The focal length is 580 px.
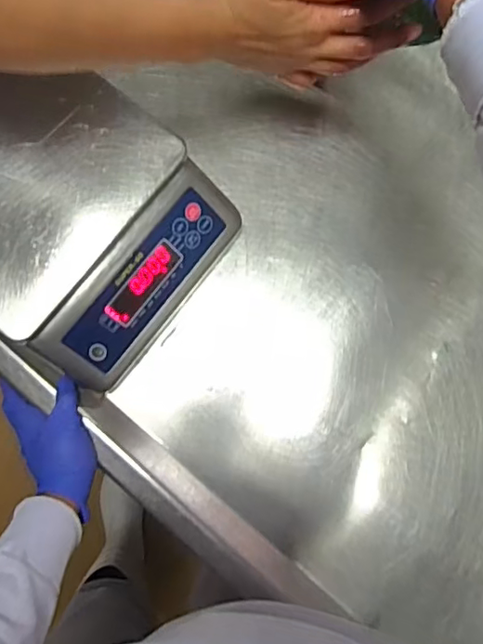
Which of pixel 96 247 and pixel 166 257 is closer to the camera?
pixel 96 247

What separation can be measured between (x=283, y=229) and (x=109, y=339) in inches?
8.39

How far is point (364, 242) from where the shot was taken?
1.998 ft

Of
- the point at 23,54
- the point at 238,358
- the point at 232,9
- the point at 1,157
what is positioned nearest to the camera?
the point at 23,54

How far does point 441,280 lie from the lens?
602mm

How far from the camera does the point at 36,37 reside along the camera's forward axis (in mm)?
359

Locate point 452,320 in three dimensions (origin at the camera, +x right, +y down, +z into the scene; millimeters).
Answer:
(212, -4, 600)

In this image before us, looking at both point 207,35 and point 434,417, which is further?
point 434,417

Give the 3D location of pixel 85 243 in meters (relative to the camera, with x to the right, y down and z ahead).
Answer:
(-0.133, -0.068, 0.489)

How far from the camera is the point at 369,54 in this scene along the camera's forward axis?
452 millimetres

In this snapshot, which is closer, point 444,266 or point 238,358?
point 444,266

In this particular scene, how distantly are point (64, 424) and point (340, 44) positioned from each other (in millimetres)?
399

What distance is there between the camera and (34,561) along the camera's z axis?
469 mm

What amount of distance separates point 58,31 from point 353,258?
0.360 meters

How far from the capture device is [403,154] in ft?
2.011

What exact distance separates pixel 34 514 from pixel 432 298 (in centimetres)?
42.3

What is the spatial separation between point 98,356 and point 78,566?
88.5 cm

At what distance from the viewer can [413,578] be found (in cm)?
58.2

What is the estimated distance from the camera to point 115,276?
0.522 metres

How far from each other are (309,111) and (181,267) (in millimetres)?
222

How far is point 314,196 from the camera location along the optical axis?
0.609m

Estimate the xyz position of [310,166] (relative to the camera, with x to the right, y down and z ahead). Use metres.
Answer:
(0.073, -0.166, 0.610)

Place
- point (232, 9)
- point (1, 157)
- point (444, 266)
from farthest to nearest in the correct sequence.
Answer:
point (444, 266), point (1, 157), point (232, 9)
